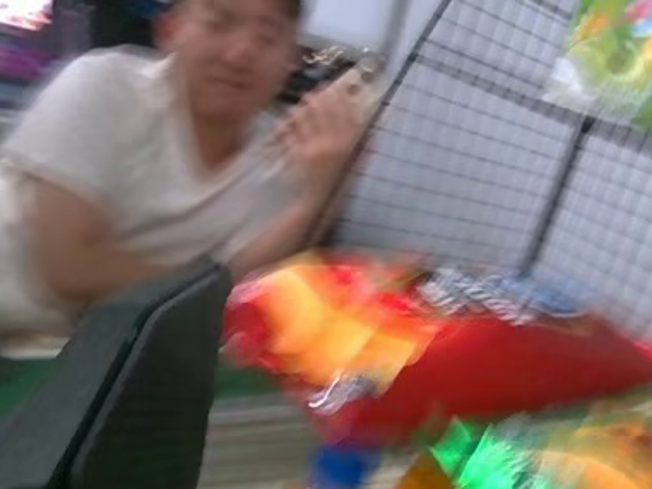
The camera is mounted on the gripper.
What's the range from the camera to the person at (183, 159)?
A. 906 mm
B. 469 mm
A. 906 mm

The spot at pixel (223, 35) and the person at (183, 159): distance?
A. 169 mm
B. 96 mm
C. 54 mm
A. 169 mm

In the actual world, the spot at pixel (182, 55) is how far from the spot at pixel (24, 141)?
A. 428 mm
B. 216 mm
B. 216 mm

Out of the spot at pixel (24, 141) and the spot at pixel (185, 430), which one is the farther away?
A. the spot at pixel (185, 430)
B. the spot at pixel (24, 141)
B. the spot at pixel (24, 141)

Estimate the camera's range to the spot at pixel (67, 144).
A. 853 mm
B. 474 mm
A. 853 mm

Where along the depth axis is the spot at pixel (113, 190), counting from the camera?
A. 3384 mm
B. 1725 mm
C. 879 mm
C. 879 mm

